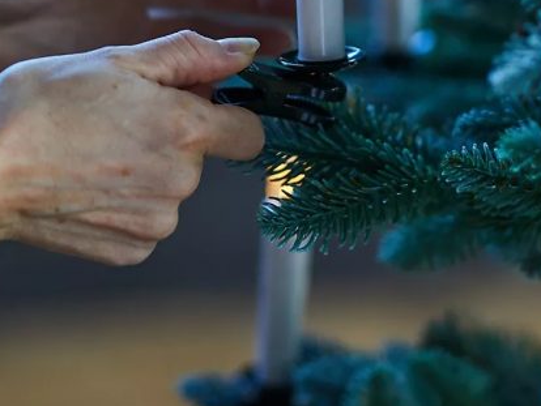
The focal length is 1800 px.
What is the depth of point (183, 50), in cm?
67.2
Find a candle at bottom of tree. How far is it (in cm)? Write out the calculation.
Location: (281, 303)
Edges: (278, 384), (281, 183)
Span in pixels = sqrt((281 - 278)**2 + (384 - 183)**2) = 201 px
Physical span ~ 9.3 cm
Depth = focal length * physical span / span in pixels = 1800 * 9.3 / 201 = 83.3 cm
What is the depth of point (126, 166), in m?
0.668
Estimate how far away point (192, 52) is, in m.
0.672
